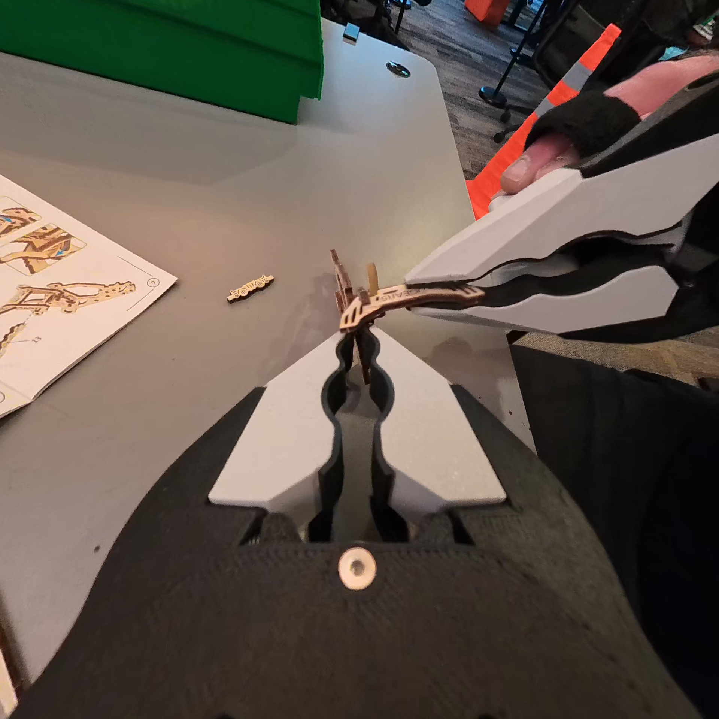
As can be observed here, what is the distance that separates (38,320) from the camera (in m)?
0.147

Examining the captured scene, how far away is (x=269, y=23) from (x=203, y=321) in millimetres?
226

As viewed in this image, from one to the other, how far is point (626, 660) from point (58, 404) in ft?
0.650

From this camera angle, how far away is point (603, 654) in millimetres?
41

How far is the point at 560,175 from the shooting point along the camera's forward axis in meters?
0.100

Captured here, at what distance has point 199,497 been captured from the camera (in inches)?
2.51

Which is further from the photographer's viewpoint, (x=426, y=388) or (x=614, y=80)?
(x=614, y=80)

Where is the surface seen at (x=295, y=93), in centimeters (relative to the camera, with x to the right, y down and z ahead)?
(-5.5, -22.9, 25.9)

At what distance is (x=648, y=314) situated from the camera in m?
0.124

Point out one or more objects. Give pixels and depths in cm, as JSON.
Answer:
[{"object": "table", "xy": [233, 194], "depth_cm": 22.3}]

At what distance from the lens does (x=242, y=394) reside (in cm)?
16.1

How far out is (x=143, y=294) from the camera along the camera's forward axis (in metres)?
0.169

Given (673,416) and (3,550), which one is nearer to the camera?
(3,550)

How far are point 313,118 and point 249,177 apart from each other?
121 mm

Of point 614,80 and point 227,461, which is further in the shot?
point 614,80

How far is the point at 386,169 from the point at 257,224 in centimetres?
15.3

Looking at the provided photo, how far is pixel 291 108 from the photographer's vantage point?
27.0cm

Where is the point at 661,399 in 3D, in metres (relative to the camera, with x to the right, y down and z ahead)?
(0.254, 0.033, 0.254)
